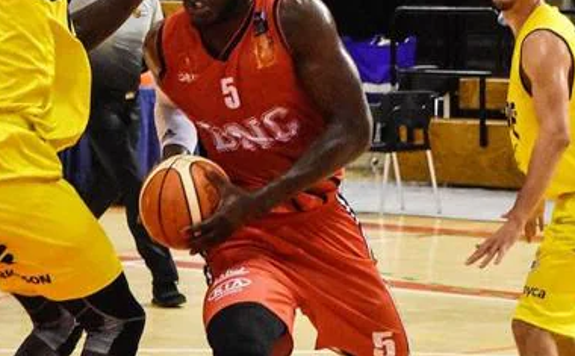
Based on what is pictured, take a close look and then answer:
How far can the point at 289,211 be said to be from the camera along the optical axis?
546 cm

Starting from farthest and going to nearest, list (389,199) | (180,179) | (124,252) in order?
(389,199)
(124,252)
(180,179)

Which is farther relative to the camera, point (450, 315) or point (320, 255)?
point (450, 315)

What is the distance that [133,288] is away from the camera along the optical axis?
1044cm

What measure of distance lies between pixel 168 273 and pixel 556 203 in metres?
3.78

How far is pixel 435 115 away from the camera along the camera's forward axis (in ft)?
53.9

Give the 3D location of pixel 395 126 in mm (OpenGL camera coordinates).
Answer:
(836, 397, -14368)

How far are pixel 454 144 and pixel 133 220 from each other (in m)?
6.59

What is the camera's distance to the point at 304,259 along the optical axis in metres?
5.43

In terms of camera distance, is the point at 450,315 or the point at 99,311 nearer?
the point at 99,311

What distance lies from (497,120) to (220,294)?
36.4 ft

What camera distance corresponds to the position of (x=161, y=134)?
6.50 metres

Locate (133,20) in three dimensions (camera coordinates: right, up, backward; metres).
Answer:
(-0.82, 0.84, -9.88)

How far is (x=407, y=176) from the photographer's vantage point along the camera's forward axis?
16270 mm

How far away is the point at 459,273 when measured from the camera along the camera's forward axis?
11.0 m

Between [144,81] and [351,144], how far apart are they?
8.77m

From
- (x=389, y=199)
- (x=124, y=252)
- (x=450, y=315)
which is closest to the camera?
(x=450, y=315)

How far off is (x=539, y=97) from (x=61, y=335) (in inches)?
65.8

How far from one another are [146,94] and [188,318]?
5011 millimetres

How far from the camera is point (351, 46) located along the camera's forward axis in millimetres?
18176

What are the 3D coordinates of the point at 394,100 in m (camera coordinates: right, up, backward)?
(0.82, 0.59, -14.28)

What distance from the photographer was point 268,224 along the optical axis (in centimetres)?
546

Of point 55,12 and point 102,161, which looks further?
point 102,161
